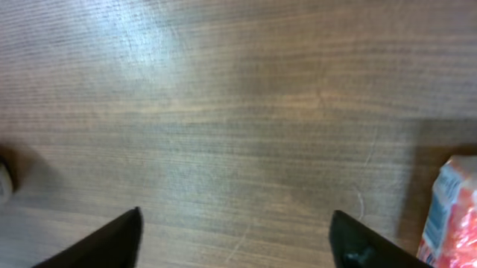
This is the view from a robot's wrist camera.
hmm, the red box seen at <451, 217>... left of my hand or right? right
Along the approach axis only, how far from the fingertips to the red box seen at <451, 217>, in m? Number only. 0.008
